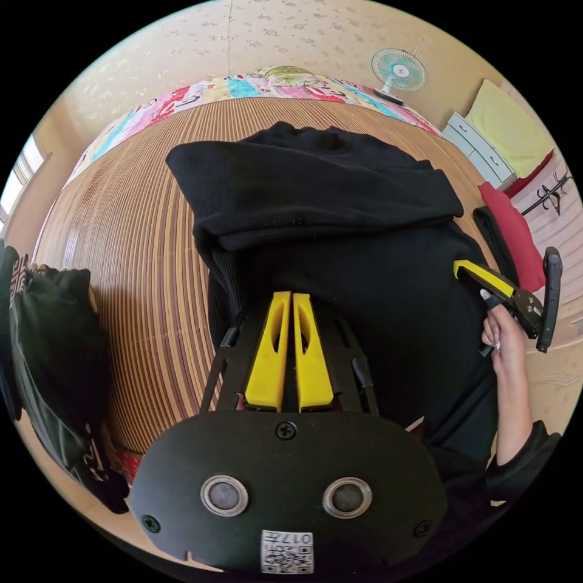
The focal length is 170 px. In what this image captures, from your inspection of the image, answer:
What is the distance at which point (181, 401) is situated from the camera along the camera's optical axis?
0.165 meters

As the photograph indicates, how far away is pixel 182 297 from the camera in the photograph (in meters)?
0.198

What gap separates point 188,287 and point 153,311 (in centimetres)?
6.4

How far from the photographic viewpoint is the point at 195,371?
178 mm

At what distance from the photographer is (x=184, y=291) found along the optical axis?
0.659 ft

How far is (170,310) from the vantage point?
192 mm

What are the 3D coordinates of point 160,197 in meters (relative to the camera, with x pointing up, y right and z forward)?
(0.188, -0.254, 0.232)

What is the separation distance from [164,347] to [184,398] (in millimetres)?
70

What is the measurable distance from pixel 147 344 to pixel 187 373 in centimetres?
7.3

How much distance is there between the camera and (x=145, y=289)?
0.192 meters

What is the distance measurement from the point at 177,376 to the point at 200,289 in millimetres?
117

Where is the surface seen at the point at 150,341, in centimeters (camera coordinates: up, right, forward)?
(-6.0, -19.2, 17.6)

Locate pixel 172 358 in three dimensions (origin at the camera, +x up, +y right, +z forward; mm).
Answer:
(-78, -154, 177)

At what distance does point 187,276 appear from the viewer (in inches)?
8.11

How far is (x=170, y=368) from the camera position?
0.174 metres

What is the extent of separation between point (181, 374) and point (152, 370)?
1.82 inches

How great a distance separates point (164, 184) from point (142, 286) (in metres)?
0.223

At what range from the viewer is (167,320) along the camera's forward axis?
0.187 meters
